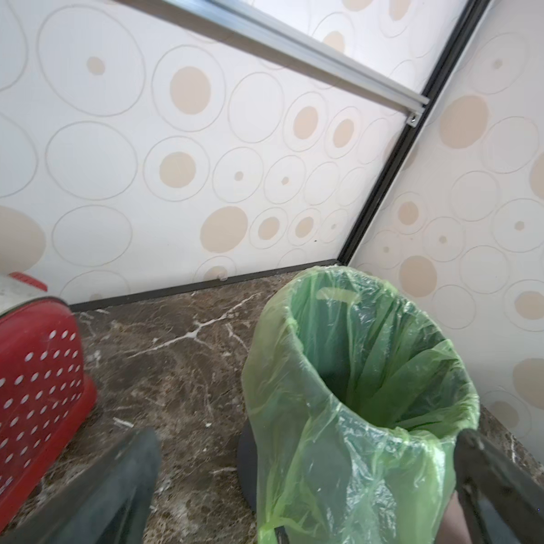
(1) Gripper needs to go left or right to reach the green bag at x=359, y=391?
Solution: Right.
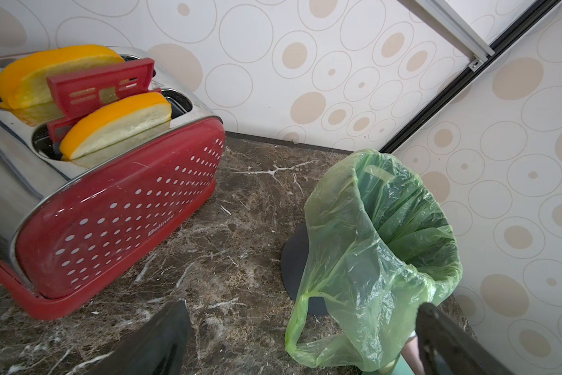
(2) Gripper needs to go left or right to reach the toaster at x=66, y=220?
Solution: Left.
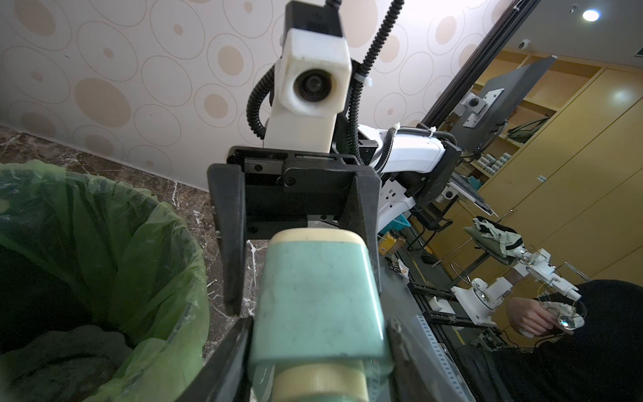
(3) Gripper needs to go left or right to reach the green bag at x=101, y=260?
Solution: Left.
